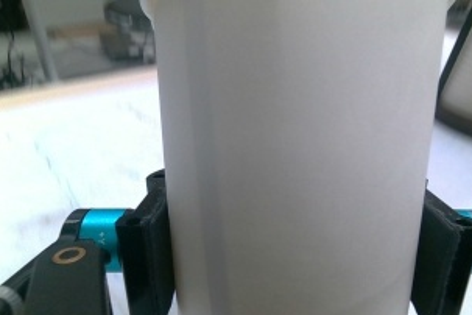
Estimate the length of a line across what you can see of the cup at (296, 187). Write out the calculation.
Physical size ≈ 5.8 cm
Edge pixels: (167, 187), (424, 187)
Apparent size = 424 - 167 = 257 px
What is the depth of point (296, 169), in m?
0.063
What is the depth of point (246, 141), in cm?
6.3
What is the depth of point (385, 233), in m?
0.071
